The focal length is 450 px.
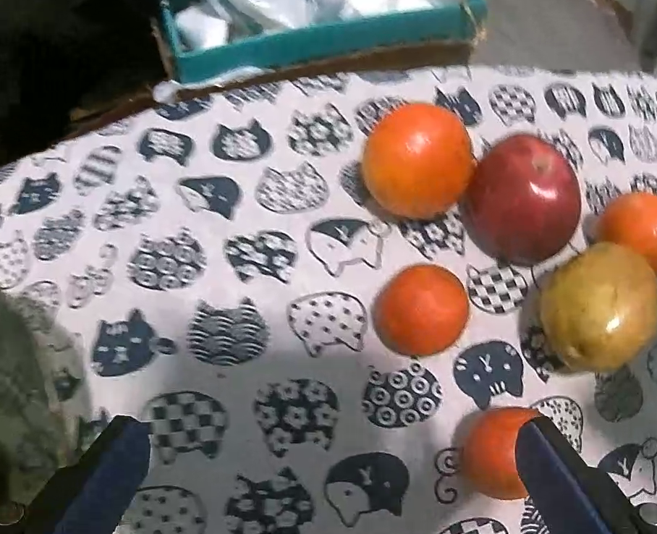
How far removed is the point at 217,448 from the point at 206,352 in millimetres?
48

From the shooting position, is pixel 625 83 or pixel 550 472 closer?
pixel 550 472

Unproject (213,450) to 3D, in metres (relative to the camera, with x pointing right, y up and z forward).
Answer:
(-0.052, -0.082, 0.184)

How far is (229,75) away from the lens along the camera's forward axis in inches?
15.73

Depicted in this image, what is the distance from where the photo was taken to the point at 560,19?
1.112 metres

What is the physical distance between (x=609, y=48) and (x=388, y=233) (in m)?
1.331

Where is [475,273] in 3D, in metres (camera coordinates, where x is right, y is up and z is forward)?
(0.087, -0.004, 0.254)

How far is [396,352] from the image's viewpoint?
0.226 m

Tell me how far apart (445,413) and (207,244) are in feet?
0.502

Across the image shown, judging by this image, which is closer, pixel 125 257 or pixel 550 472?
pixel 550 472

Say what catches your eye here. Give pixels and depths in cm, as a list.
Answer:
- dark red apple (525, 197): 22.0 cm

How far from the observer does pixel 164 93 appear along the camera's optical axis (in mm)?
405

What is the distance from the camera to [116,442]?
0.089 m

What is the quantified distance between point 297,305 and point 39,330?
0.161 meters

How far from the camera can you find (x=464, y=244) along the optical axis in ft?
0.863

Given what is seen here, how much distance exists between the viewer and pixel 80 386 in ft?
0.645

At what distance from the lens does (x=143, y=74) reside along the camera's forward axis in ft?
2.093

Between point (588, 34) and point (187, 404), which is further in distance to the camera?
point (588, 34)
